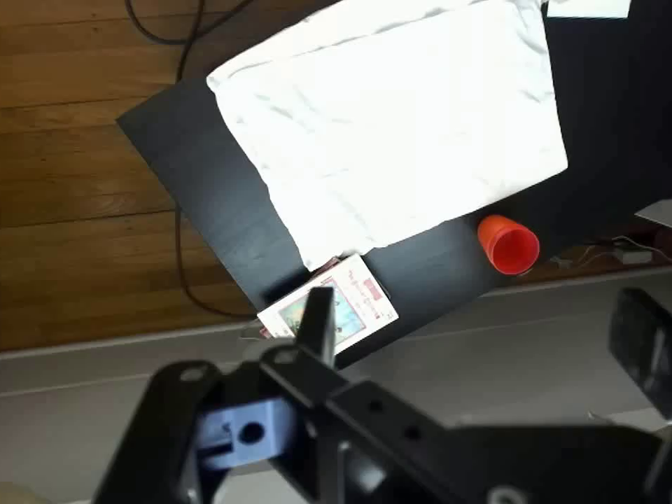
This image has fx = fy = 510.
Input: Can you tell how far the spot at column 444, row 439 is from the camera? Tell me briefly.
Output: Approximately 0.3 feet.
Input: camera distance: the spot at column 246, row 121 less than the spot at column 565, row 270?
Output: Yes.
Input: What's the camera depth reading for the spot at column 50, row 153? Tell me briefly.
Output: Maybe 4.1 feet.
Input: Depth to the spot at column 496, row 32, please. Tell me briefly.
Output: Around 2.4 feet.
